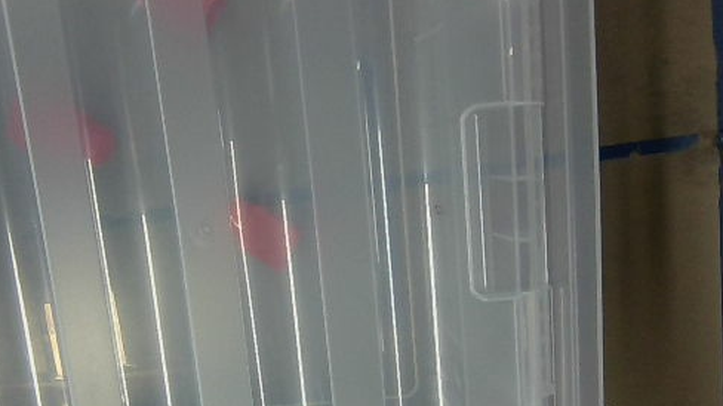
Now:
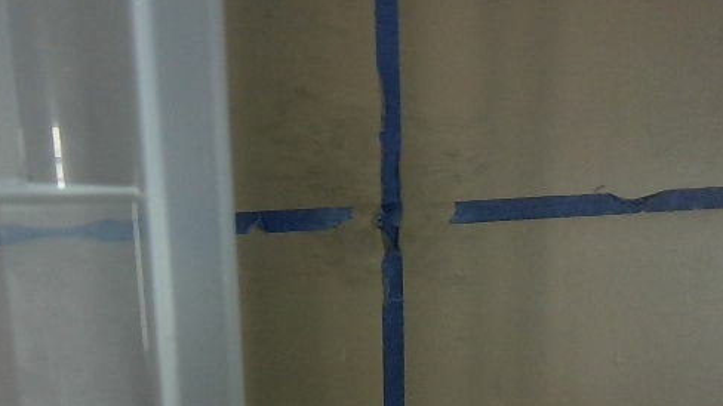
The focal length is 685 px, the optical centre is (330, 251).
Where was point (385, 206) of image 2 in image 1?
[721, 131]
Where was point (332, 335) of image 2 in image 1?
[686, 221]
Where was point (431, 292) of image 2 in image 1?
out of view
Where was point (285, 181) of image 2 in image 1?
[654, 120]
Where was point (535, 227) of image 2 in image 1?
out of view
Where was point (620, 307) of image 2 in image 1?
out of view
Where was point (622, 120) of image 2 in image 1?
out of view
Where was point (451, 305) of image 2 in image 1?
out of view
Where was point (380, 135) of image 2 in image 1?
[716, 84]
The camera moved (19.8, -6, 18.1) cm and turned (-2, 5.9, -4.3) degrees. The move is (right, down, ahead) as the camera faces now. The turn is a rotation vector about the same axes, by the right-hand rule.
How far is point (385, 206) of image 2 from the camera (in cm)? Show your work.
Match in image 1: (721, 131)
Lens distortion: small
Without the rotation = (721, 131) rotated by (2, -5.9, 4.3) degrees = (643, 139)
Shift in x = 643 - 385 = 258 px
Pixels from centre = 643 - 330 = 313 px
Depth = (focal length * move right - pixels from centre * move ahead) / shift = (685 * 19.8 - 313 * 18.1) / 258 = (13563 - 5665.3) / 258 = 7897.7 / 258 = 30.6 cm
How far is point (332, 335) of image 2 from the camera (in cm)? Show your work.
Match in image 1: (686, 221)
Lens distortion: small
Without the rotation = (686, 221) rotated by (2, -5.9, 4.3) degrees = (603, 222)
Shift in x = 603 - 332 = 271 px
Pixels from centre = 603 - 330 = 273 px
Depth = (focal length * move right - pixels from centre * move ahead) / shift = (685 * 19.8 - 273 * 18.1) / 271 = (13563 - 4941.3) / 271 = 8621.7 / 271 = 31.8 cm
